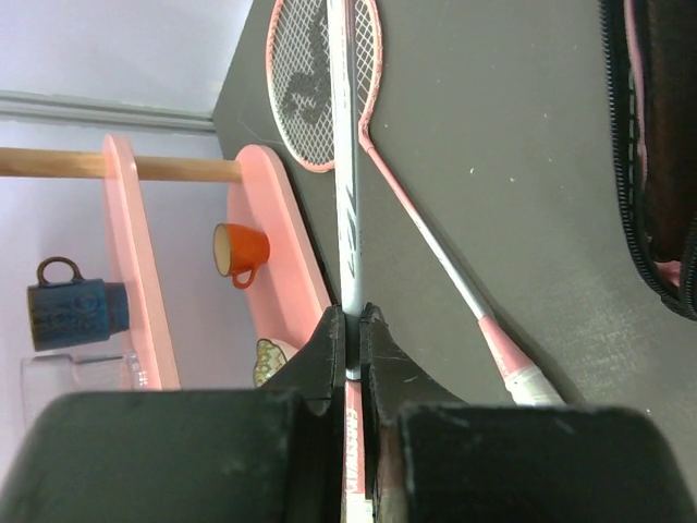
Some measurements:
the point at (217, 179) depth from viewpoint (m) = 0.575
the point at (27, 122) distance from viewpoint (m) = 0.640
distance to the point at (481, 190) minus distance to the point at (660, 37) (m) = 0.099
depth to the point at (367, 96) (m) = 0.396
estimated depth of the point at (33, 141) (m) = 0.633
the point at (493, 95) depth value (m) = 0.291
